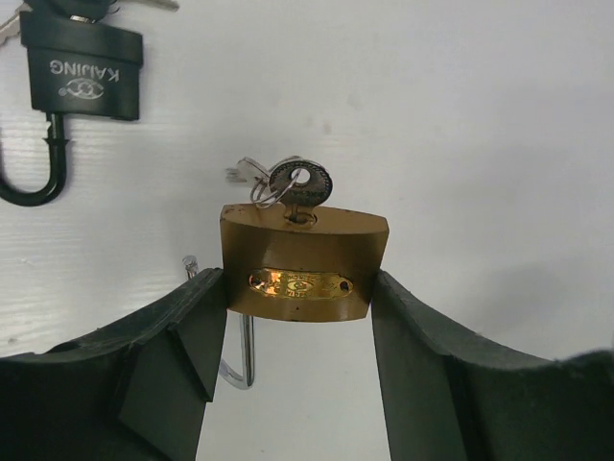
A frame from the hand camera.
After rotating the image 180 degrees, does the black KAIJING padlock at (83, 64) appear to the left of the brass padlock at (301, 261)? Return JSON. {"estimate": "no"}
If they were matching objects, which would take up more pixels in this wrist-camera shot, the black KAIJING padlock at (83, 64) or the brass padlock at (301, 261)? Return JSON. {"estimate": "the brass padlock"}
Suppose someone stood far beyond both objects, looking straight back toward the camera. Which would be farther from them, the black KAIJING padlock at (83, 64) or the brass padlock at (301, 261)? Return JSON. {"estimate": "the brass padlock"}
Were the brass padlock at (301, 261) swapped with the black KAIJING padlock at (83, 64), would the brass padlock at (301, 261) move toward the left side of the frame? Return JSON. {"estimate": "yes"}
